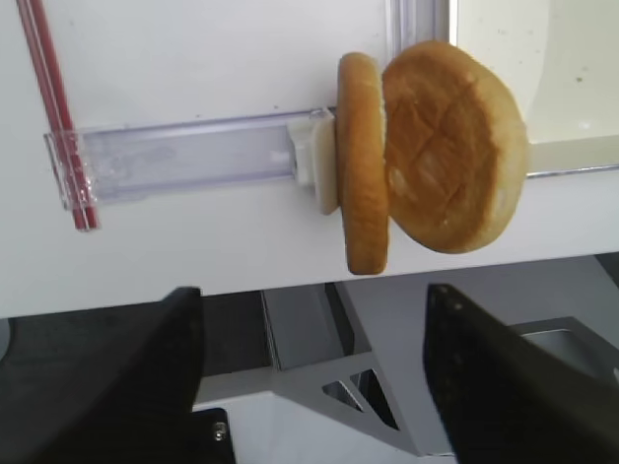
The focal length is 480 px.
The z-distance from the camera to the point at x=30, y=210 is 0.248 metres.
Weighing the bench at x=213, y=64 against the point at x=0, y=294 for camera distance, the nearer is the bench at x=213, y=64.
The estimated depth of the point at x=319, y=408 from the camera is 0.314 metres.
